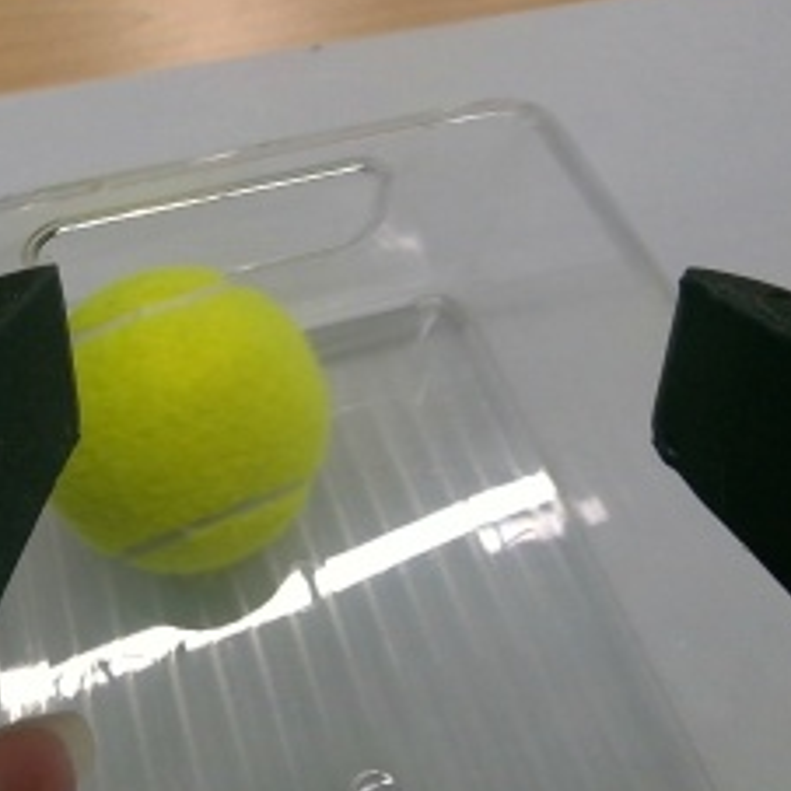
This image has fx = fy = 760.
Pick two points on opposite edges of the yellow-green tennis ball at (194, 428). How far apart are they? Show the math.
True size ≈ 6.5 cm
Edge pixels: (184, 570), (207, 267)
Apparent size = sqrt((207 - 184)^2 + (570 - 267)^2) = 304 px
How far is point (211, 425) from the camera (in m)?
0.15
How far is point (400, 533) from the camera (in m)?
0.20
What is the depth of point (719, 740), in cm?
18.1
